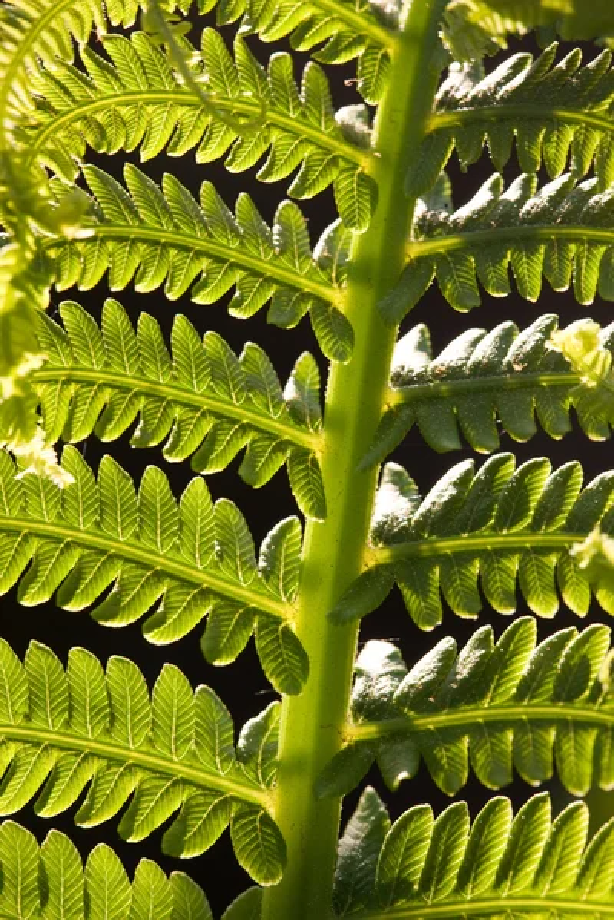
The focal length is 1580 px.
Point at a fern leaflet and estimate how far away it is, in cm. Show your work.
Location: (198, 124)
Opposite edges: (36, 88), (367, 146)
Span in pixels = √((367 - 36)² + (146 - 88)²) = 336 px
True span ≈ 6.5 cm
Depth = focal length × true span / span in pixels = 1580 × 6.5 / 336 = 30.6 cm
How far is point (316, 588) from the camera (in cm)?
29.7
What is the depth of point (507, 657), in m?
0.29
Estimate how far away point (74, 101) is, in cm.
29.8
